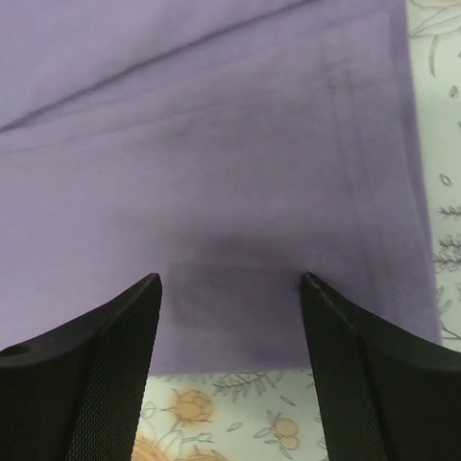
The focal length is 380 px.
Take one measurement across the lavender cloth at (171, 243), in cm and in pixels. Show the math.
Actual span: about 13.6 cm
Edge pixels: (151, 63), (186, 372)
Span in pixels = sqrt((186 - 151)^2 + (372 - 63)^2) = 311 px
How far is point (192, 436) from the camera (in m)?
0.18
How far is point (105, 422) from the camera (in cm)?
8.7
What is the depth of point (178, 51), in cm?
14.7
